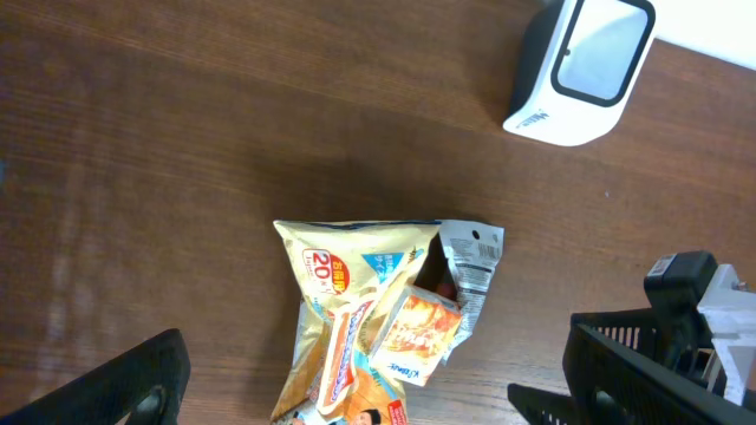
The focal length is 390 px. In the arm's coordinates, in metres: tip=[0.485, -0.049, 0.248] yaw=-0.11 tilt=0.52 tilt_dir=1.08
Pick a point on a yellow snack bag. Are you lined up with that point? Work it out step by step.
Yellow snack bag: pixel (356, 260)
Where the gripper would land: (324, 266)
Offset right in the picture ≈ 0.024 m
Offset up in the picture ≈ 0.004 m
Picture right, in the arm's axes = (cos(yaw), sin(yaw)) = (cos(-0.11), sin(-0.11)) = (0.994, -0.110)
Picture up, in the arm's axes = (-sin(yaw), cos(yaw)) = (0.110, 0.994)
Move = offset right × picture right + offset up × picture up = 0.024 × (0.994, -0.110) + 0.004 × (0.110, 0.994) = (0.024, 0.001) m
Goal = tip + move = (0.485, -0.049) + (0.024, 0.001) = (0.509, -0.048) m
Distance to move = √(0.024² + 0.001²) = 0.024 m
Lined up (within 0.02 m)? 0.024 ≥ 0.02, so no
